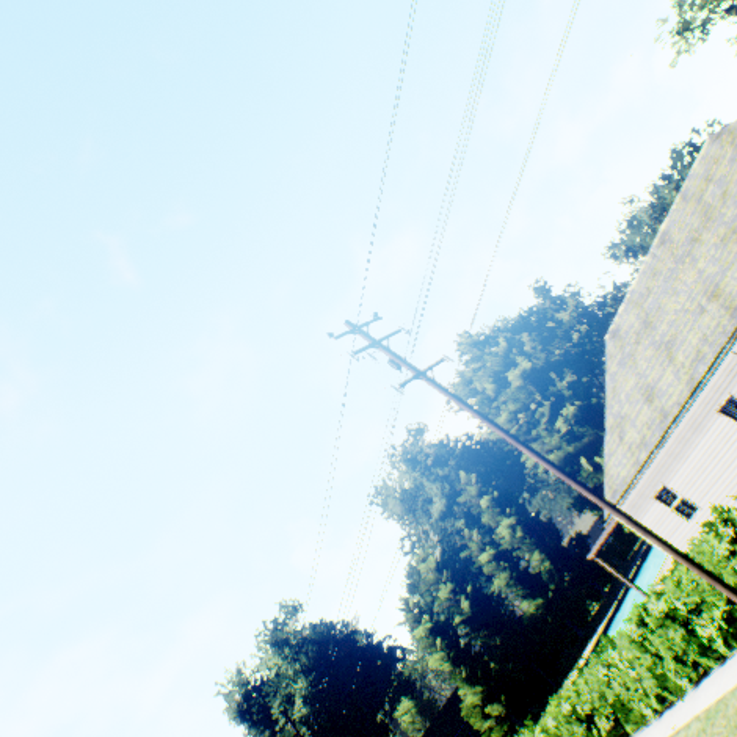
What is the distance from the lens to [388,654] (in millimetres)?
64178

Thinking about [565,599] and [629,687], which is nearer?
[629,687]

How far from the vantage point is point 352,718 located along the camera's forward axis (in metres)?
51.3

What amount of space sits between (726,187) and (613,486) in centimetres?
1317

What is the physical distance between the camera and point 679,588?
12166 millimetres

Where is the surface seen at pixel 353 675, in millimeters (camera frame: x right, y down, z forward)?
(-1447, 30241, 53861)

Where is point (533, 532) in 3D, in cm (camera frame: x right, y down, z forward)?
(1649, 1587, 5216)

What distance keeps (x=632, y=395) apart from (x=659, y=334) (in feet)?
9.93

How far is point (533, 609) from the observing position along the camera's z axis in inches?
1796

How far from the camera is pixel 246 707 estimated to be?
176ft

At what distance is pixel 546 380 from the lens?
178 ft

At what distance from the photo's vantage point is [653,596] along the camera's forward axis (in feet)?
45.2

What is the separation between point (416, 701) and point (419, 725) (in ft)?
9.48

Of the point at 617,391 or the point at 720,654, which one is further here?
the point at 617,391

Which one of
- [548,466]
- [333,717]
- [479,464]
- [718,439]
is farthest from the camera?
[479,464]

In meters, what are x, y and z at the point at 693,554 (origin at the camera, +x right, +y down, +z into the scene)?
(7.14, 3.97, 11.62)

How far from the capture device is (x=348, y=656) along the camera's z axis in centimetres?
5682

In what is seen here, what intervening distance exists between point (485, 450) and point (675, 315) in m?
49.6

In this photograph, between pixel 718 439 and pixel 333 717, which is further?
pixel 333 717

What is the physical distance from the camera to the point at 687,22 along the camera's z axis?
39.3 meters

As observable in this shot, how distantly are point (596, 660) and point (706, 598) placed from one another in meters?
5.42

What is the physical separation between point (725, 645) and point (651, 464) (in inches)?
366

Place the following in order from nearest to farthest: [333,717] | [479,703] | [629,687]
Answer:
[629,687] < [479,703] < [333,717]
